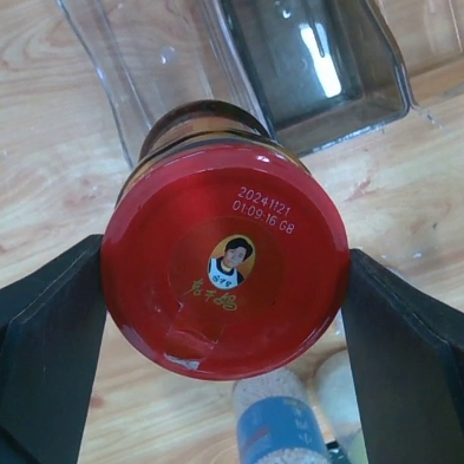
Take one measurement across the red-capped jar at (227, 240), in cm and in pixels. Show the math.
Real size ≈ 6.4 cm
Opposite edges: (130, 343), (301, 163)
Size in the image = sqrt((301 - 130)^2 + (343 - 163)^2) = 248 px
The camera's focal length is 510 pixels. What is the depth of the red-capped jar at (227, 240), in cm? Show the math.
Distance from the camera = focal length * real size / size in the image = 510 * 6.4 / 248 = 13.2 cm
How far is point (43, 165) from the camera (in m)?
0.346
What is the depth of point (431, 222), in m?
0.381
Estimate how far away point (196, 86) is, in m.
0.341
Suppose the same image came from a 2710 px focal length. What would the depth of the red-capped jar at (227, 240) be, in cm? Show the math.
Distance from the camera = focal length * real size / size in the image = 2710 * 6.4 / 248 = 69.9 cm
